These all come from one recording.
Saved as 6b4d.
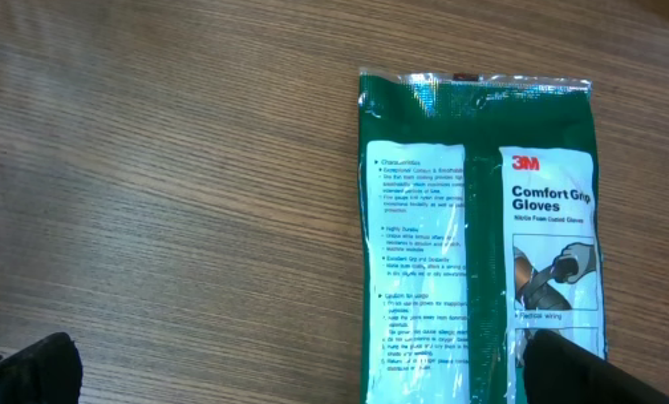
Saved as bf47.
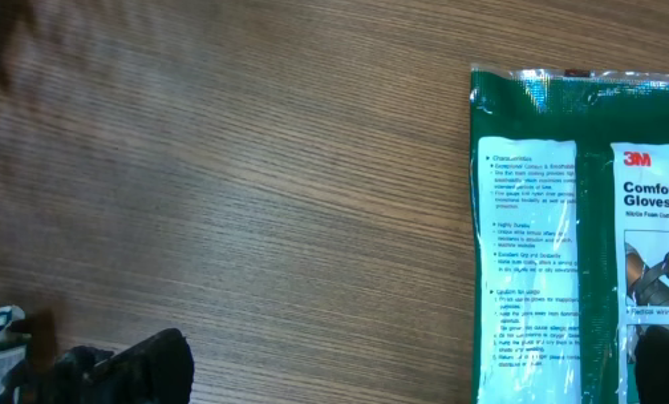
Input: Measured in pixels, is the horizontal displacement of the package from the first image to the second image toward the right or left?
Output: right
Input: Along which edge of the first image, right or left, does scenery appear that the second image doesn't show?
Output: right
